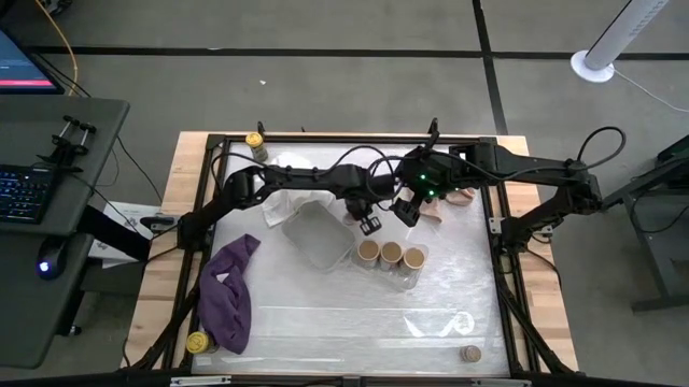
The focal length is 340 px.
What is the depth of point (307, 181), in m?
0.77
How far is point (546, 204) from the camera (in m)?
0.78
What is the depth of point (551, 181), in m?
0.62
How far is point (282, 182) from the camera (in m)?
0.74
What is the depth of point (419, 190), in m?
0.73
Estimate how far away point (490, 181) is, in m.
0.60
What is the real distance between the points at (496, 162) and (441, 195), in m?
0.14
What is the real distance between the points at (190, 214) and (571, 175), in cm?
87.6
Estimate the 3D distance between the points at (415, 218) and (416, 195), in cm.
5.6
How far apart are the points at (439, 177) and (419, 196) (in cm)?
11.0
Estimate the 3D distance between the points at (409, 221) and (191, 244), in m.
0.60
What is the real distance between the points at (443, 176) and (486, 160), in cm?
7.9
